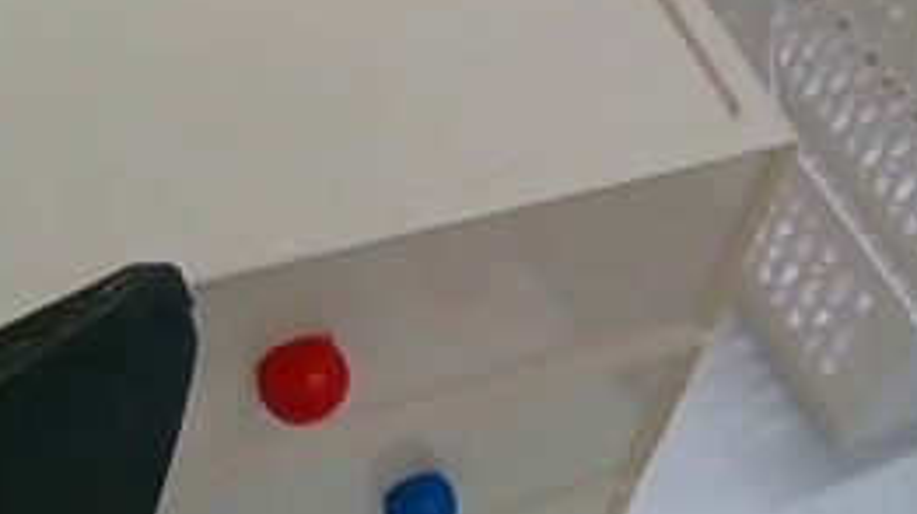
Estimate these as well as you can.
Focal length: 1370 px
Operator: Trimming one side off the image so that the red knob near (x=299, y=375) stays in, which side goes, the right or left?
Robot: right
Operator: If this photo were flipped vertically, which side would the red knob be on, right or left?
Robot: left
